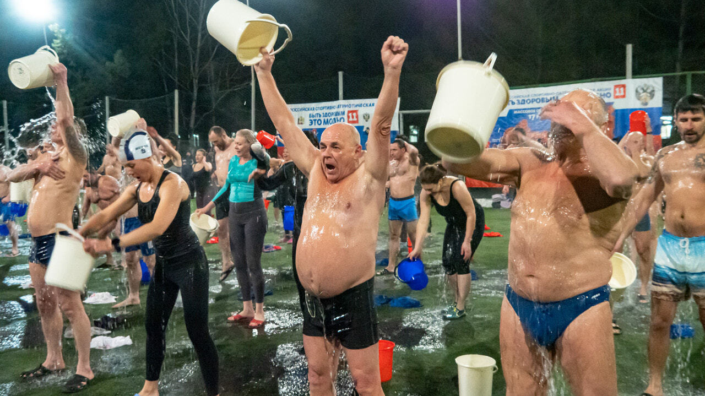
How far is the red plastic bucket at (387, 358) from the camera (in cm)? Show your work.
Opposite edges: (386, 340), (386, 381)
True span ≈ 34.8 cm
Span in the image = 381 − 340 = 41 px
Focal length ≈ 480 px
Distance from the camera = focal length × true span ÷ span in the image = 480 × 34.8 ÷ 41 = 407.4 cm
